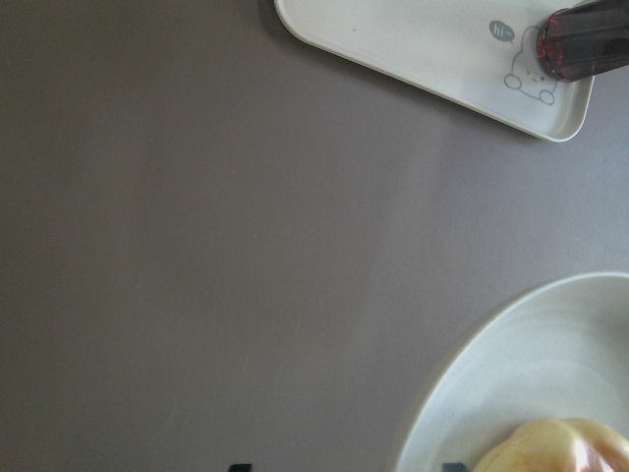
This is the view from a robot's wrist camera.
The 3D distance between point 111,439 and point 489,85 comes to 40.9 centimeters.
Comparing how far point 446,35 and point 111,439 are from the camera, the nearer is point 111,439.
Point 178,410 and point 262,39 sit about 27.5 centimeters from each other.
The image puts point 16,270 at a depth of 29.0 centimeters.
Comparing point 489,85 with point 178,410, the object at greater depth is point 489,85.
